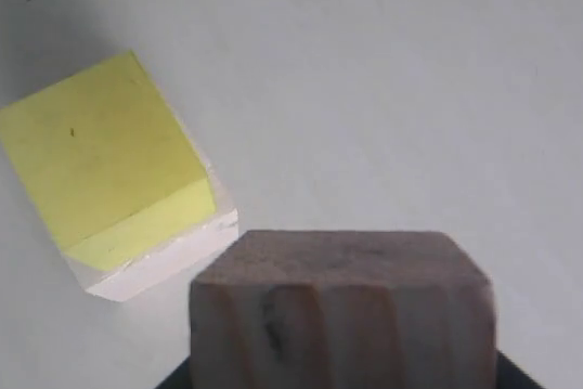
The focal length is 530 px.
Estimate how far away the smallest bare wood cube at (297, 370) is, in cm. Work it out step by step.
Actual size ≈ 4.6 cm
Edges: (191, 370), (494, 370)
Size in pixels = 494 − 191 = 303 px
Distance from the camera = focal length × actual size ÷ size in pixels = 530 × 4.6 ÷ 303 = 8.0 cm
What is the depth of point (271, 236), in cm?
11.6
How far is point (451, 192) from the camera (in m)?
0.381
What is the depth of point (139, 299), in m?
0.331
